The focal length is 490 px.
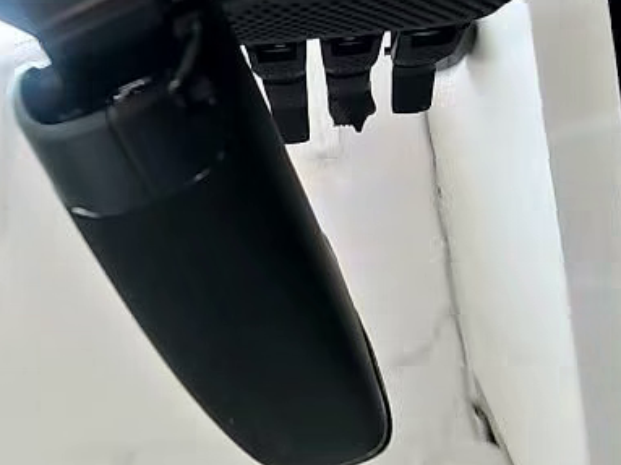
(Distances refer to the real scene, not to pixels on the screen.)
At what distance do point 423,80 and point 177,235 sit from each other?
0.378ft

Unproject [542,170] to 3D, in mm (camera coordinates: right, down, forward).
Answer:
(150, -41, 340)

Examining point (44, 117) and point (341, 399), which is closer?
point (44, 117)

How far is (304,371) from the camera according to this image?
81mm

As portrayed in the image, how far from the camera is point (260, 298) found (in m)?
0.072

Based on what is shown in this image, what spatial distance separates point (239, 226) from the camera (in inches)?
2.58

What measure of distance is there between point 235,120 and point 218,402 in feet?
0.150

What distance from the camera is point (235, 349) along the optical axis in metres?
0.073

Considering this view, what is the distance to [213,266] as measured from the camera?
66 mm

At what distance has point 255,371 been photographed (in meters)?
0.077

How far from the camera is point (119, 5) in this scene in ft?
0.164

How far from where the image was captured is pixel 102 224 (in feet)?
0.195

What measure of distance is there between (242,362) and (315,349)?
1.2cm

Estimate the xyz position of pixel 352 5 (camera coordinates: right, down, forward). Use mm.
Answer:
(6, -35, 74)

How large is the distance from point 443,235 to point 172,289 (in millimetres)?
708

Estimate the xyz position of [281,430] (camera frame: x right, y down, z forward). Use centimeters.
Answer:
(-0.5, 3.3, 8.5)

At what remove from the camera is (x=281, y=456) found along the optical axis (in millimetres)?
90

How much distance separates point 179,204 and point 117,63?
18 millimetres

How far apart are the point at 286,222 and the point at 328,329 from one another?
2.1cm
